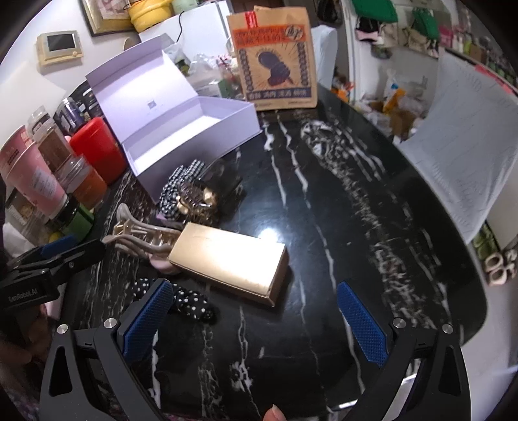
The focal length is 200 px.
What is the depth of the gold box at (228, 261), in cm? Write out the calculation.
Actual size ≈ 4.6 cm
Edge pixels: (220, 286), (239, 234)
Size in pixels = √((239 - 220)² + (286 - 234)²) = 55 px
Distance from the camera = focal length × actual size / size in pixels = 200 × 4.6 / 55 = 16.7 cm
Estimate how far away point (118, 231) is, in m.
0.182
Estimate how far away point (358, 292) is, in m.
0.089
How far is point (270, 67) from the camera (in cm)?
30.9
